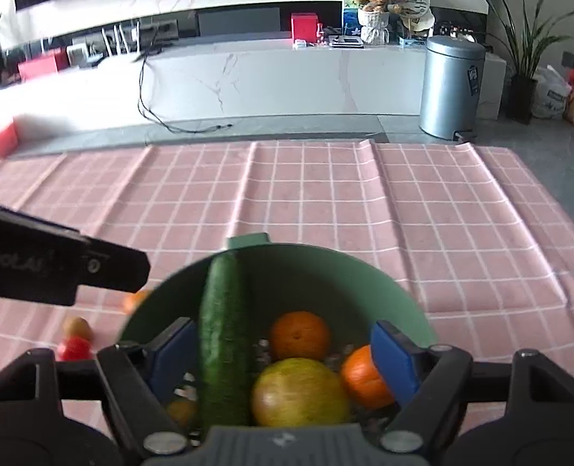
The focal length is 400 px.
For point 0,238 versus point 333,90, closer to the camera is point 0,238.
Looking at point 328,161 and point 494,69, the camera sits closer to point 328,161.
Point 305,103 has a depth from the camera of 5.6 ft.
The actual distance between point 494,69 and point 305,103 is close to 2.9 ft.
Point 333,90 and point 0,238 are 5.6 ft apart.
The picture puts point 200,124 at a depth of 5.6 ft.
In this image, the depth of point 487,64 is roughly 5.0 ft.
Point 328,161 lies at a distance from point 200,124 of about 4.2 ft.
